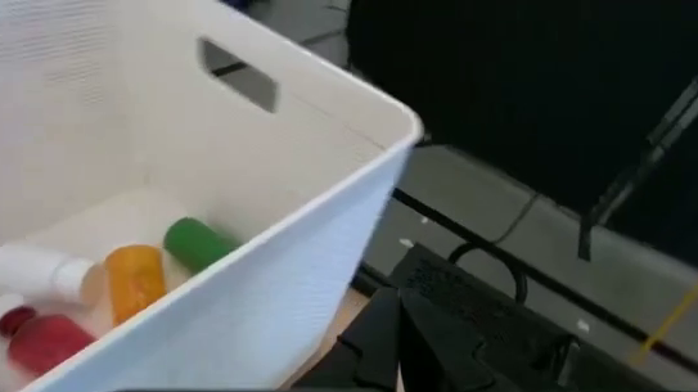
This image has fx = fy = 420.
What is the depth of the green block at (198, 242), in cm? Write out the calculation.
Actual span ≈ 4.1 cm
Endpoints: (179, 262), (211, 229)
Apparent span = sqrt((211 - 179)^2 + (262 - 229)^2) = 46 px
Depth = focal length * actual span / apparent span = 420 * 4.1 / 46 = 37.4 cm
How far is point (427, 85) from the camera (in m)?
2.190
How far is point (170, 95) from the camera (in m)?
0.356
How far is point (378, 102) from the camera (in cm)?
25.0
